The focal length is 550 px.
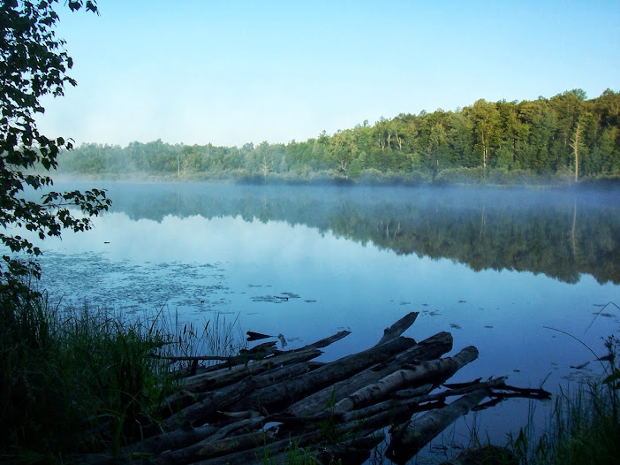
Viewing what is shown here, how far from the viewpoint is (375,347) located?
18.9 feet

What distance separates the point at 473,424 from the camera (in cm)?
464

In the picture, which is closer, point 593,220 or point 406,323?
point 406,323

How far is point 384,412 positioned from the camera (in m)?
4.36

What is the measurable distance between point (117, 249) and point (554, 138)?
51.8m

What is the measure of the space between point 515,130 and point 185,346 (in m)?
58.8

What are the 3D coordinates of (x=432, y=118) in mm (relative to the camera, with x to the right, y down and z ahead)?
(14989, -14015, 67938)

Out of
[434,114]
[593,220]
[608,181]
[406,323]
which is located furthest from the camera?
[434,114]

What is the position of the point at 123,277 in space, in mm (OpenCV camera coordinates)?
(-3532, 843, 10484)

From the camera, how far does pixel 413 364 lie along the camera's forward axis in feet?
17.3

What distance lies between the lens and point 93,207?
15.9 ft

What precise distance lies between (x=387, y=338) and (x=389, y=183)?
187 ft

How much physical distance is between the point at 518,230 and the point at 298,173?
175ft

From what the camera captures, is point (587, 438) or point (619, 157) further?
point (619, 157)

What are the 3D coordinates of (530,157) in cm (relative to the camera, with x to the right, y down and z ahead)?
(2213, -750, 5569)

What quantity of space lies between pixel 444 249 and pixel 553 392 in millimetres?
10445

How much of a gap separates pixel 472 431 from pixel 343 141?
73407 millimetres

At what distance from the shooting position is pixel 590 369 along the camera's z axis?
19.7ft

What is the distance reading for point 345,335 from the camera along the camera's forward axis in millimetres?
7133

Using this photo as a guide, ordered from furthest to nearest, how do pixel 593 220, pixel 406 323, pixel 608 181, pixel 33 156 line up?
1. pixel 608 181
2. pixel 593 220
3. pixel 406 323
4. pixel 33 156

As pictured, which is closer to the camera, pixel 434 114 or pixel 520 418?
pixel 520 418

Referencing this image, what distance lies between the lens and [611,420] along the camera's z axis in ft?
11.0

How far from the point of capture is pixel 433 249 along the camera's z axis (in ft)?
51.4
